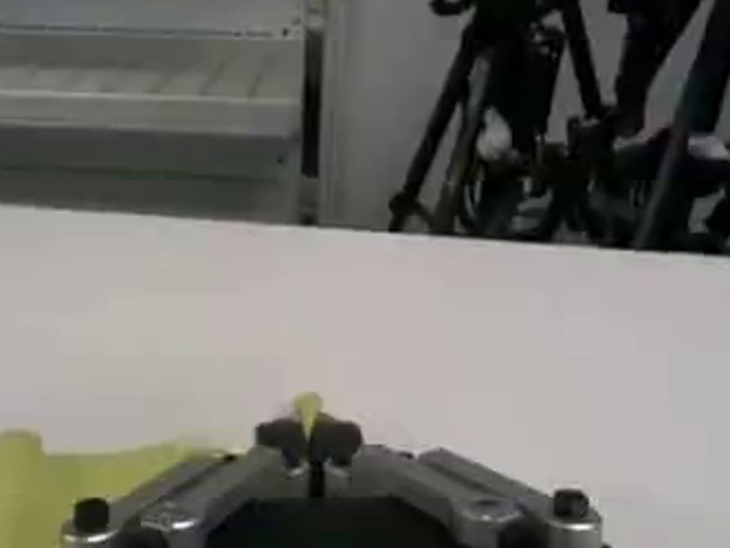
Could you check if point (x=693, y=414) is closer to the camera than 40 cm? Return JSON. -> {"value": true}
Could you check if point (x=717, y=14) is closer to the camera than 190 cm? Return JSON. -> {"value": true}
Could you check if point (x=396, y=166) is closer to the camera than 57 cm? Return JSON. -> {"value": false}
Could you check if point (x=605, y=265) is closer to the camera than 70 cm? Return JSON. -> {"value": true}
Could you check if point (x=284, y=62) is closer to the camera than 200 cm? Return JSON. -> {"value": true}
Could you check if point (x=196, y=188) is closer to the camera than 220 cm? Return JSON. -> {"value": true}
